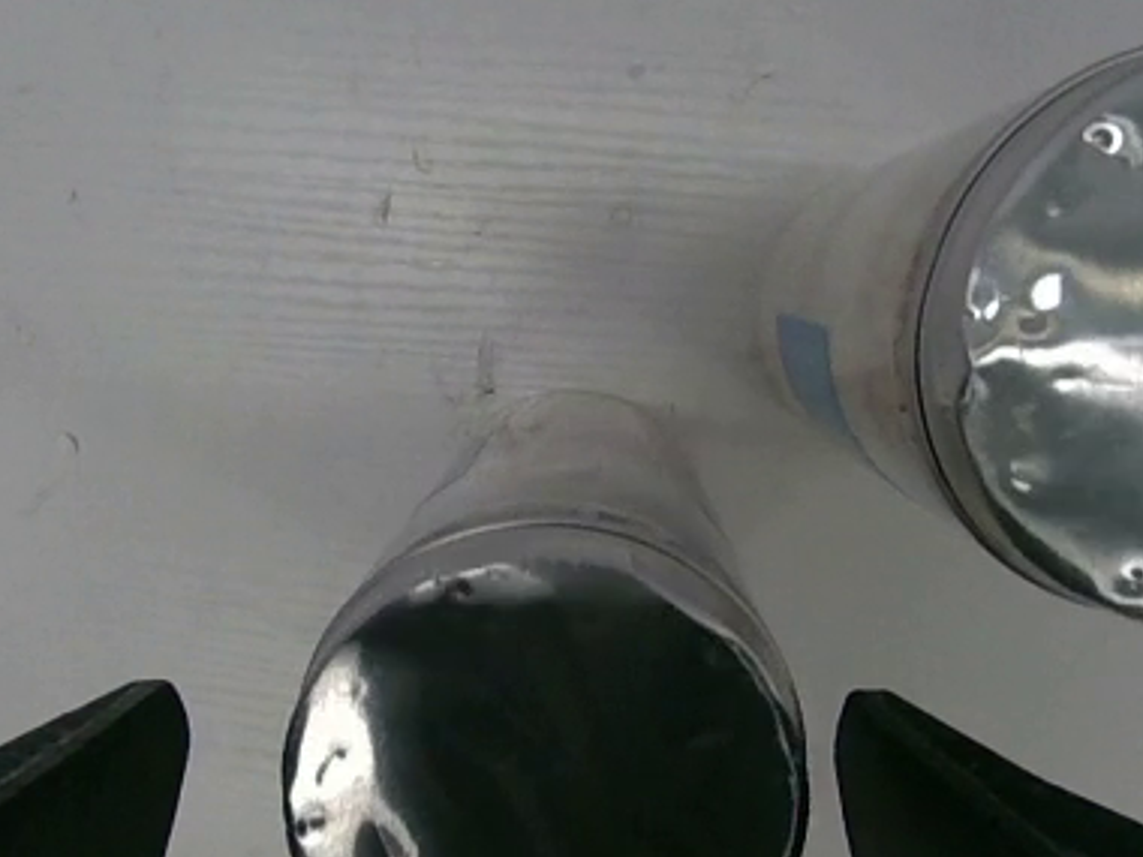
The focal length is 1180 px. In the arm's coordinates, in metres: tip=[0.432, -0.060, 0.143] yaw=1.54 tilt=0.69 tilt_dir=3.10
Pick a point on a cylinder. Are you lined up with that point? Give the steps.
Cylinder: at (548, 750)
Going straight down, the gripper lands at: (508, 711)
Error right in the picture: about 0.006 m
Error up in the picture: about 0.004 m
Picture right, in the arm's axes = (cos(yaw), sin(yaw)) = (cos(1.54), sin(1.54)) = (0.031, 1.000)
Picture up, in the arm's axes = (-sin(yaw), cos(yaw)) = (-1.000, 0.031)
Move = error right * picture right + error up * picture up = 0.006 * (0.031, 1.000) + 0.004 * (-1.000, 0.031) = (-0.004, 0.006) m
Goal = tip + move = (0.432, -0.060) + (-0.004, 0.006) = (0.428, -0.054) m
Distance to move = sqrt((-0.004)^2 + 0.006^2) = 0.007 m
Lined up (within 0.02 m)? 0.007 < 0.02, so yes
